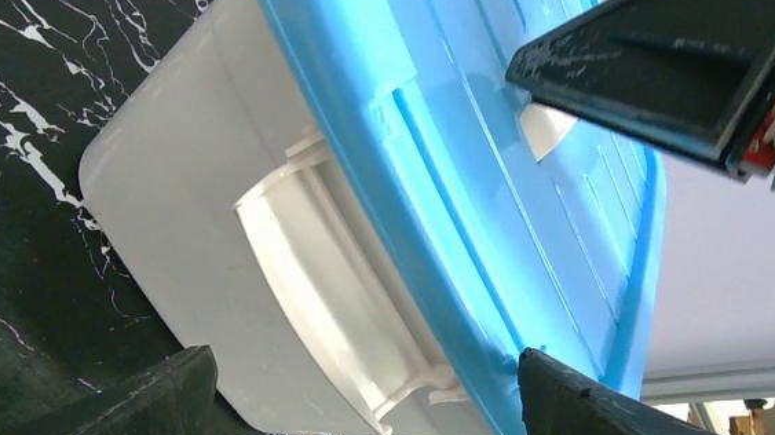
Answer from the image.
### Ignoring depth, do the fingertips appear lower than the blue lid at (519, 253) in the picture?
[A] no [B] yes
B

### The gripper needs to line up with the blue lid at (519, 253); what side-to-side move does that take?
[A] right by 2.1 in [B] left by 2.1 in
A

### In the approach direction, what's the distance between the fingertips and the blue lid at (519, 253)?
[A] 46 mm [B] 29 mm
A

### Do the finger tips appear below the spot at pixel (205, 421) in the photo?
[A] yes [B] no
B

